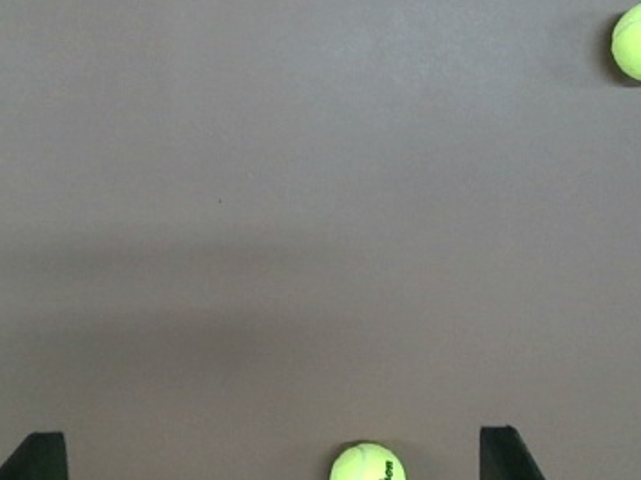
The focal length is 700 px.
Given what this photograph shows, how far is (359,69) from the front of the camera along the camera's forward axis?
610 millimetres

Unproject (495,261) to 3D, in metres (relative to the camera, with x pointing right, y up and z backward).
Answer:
(0.159, -0.019, -0.641)

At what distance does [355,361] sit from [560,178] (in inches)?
9.82

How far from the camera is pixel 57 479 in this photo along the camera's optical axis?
0.15 metres

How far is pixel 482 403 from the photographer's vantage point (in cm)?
66.5

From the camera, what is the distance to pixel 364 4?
1.967ft

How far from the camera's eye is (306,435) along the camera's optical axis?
669 millimetres

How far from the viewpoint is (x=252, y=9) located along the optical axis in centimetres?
59.9

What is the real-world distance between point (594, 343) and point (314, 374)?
26.1 centimetres

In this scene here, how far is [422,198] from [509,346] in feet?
0.53

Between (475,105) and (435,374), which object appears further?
(435,374)

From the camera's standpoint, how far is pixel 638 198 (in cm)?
63.1

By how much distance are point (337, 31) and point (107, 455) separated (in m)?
0.45

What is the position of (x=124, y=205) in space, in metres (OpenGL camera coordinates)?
(-0.176, 0.031, -0.629)

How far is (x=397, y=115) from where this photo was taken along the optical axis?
0.62m

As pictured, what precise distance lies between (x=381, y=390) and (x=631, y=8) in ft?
1.35

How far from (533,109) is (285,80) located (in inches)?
8.75

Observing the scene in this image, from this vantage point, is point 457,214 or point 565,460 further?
point 565,460

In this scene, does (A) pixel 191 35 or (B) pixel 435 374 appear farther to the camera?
(B) pixel 435 374

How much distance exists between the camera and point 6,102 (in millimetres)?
612

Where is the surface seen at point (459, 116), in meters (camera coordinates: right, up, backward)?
(0.123, 0.110, -0.617)
